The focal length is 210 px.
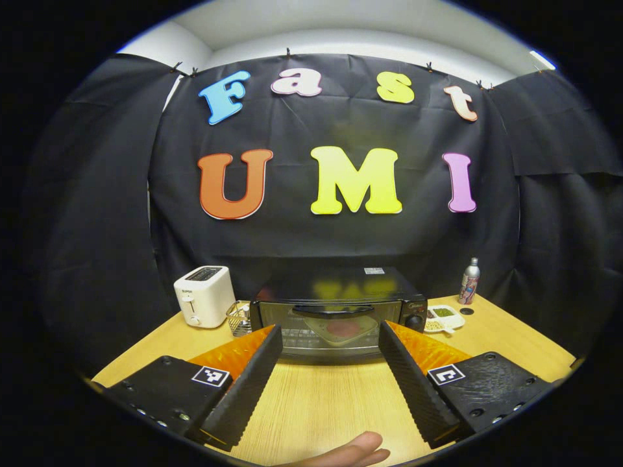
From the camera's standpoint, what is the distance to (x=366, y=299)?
0.333m

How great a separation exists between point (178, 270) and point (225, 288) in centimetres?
35.6

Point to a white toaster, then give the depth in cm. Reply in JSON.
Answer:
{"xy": [204, 295], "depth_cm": 48.5}

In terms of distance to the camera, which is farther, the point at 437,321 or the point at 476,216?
the point at 476,216

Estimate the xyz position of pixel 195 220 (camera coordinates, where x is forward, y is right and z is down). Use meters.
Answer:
(0.748, -0.474, -0.059)

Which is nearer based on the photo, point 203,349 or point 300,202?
point 203,349

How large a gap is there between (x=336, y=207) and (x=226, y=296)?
516mm

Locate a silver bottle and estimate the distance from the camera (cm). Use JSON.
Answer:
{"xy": [470, 281], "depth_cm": 50.5}

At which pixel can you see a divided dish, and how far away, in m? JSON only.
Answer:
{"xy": [444, 316], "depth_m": 0.464}

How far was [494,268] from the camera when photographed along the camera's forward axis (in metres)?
0.696

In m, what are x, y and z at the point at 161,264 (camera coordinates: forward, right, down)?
(0.735, -0.668, 0.151)

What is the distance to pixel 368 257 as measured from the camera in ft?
2.396

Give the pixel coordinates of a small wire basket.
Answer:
[238,318]

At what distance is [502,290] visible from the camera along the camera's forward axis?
0.640 meters

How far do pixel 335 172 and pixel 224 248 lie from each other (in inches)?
20.99

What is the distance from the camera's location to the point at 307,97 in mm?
704

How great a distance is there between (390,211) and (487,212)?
0.493 metres

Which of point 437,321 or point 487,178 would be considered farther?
point 487,178

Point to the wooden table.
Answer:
(321, 402)

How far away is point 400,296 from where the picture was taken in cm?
33.0

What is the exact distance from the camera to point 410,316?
0.310 m

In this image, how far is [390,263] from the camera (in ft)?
2.383

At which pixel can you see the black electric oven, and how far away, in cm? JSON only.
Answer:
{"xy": [334, 314], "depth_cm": 30.4}
